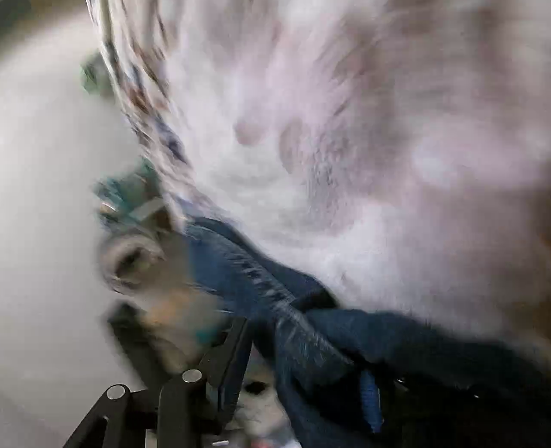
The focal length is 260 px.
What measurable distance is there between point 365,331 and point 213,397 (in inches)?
2.15

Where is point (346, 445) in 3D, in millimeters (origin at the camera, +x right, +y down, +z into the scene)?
(23, 76, 64)

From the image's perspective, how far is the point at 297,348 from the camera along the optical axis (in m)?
0.098

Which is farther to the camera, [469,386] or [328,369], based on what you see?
[328,369]

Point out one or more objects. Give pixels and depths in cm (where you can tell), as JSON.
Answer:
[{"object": "jeans", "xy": [385, 343], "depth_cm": 7.0}, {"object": "pale wall", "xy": [20, 223]}]

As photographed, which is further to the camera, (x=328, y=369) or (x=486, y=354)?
(x=328, y=369)

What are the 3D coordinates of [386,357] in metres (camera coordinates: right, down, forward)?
(0.034, 0.041, 0.068)

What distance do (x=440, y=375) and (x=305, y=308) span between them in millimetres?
65

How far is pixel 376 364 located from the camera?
71 millimetres

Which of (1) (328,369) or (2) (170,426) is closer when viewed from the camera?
(2) (170,426)

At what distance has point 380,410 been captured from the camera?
0.061m

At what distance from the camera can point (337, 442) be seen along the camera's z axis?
67mm

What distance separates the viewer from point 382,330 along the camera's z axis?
0.242 ft

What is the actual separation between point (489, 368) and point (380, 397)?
3.6 cm

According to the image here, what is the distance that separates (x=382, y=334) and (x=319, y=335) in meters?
0.028

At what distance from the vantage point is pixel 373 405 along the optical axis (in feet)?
0.217

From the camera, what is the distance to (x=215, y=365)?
3.14 inches

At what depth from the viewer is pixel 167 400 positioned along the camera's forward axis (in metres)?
0.061
